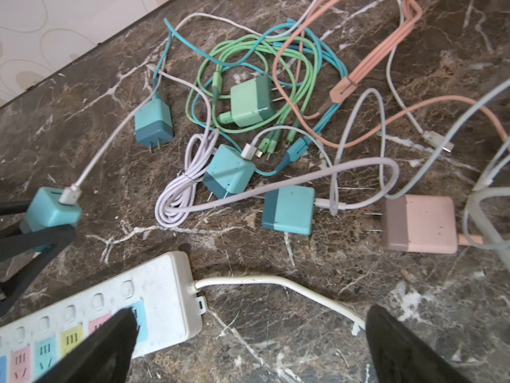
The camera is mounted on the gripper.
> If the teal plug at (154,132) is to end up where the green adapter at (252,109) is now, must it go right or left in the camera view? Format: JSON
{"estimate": "right"}
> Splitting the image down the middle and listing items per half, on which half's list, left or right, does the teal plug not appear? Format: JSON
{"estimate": "right"}
